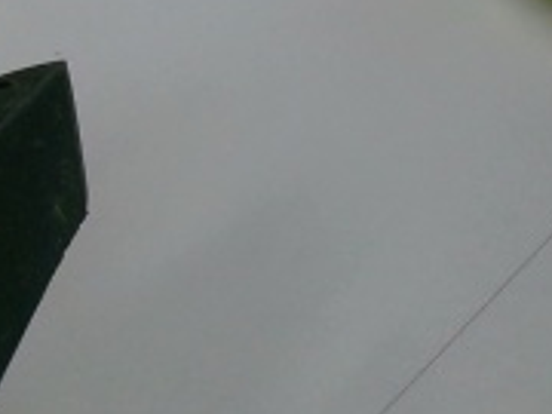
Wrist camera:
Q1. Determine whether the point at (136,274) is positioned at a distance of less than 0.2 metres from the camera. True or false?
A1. False

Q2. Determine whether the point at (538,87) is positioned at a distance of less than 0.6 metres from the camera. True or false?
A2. True

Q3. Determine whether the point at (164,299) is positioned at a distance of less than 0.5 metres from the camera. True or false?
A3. True

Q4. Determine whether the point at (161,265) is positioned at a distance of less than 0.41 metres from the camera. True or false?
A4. True

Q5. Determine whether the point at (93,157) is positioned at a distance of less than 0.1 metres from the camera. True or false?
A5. False

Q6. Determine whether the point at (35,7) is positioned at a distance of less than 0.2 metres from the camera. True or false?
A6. False

